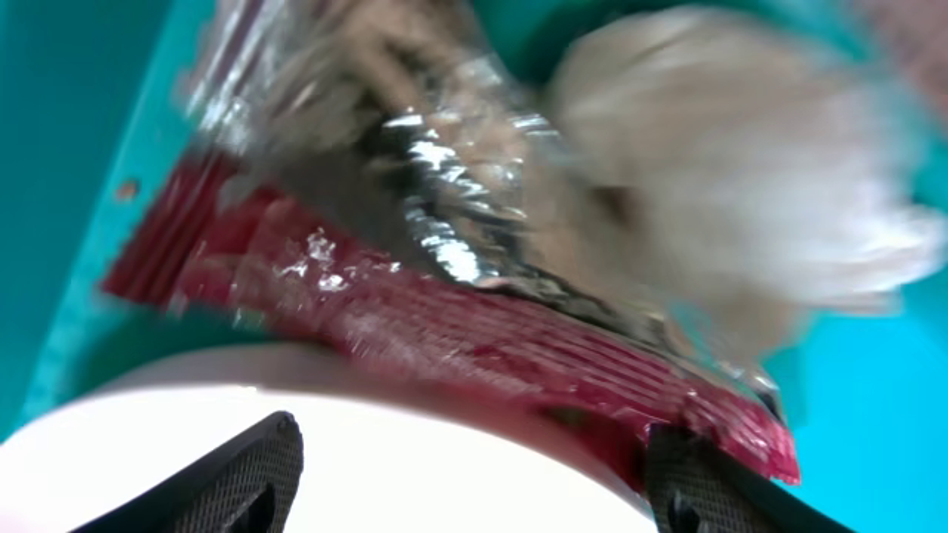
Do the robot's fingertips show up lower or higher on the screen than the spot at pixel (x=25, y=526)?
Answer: higher
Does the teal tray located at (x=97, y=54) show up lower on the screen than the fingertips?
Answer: no
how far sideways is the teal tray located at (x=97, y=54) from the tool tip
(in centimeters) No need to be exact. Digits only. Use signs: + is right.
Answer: -5
